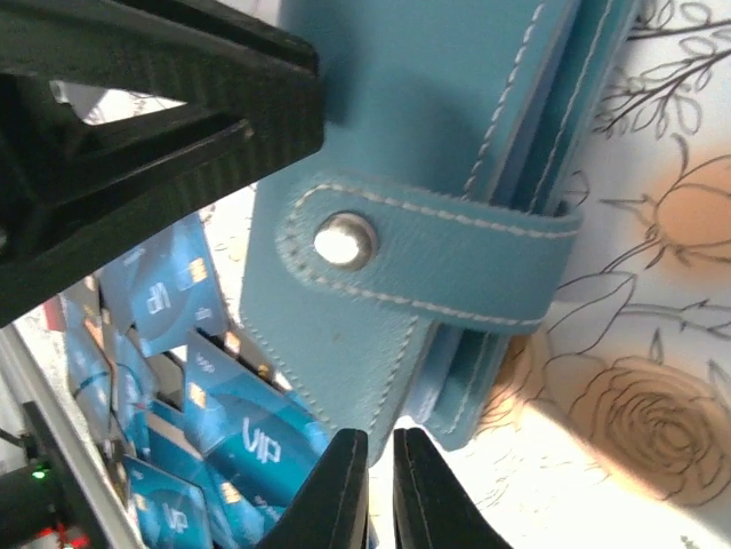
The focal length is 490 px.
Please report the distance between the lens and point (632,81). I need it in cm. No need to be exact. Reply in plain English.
Measured from the camera, point (632,81) is 8 cm away.

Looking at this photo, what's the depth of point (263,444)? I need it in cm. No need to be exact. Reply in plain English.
The distance from the camera to point (263,444) is 18 cm.

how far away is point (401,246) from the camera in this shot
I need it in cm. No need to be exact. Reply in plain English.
Point (401,246) lies at roughly 8 cm from the camera.

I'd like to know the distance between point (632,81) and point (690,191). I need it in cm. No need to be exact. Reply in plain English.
As the crow flies, point (632,81) to point (690,191) is 2 cm.

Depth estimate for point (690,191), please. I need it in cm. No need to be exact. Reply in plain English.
The camera's distance to point (690,191) comes out to 8 cm.

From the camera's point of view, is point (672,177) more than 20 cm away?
no

